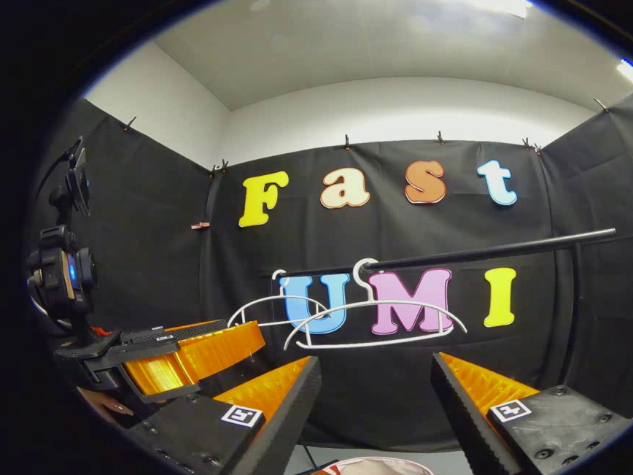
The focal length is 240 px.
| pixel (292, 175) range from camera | 113.7 cm. |
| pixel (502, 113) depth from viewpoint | 121.4 cm. |
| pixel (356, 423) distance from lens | 72.5 cm. |
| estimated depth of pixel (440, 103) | 140.6 cm. |
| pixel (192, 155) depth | 152.4 cm. |
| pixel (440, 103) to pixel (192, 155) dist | 200.6 cm. |
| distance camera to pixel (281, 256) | 103.7 cm. |
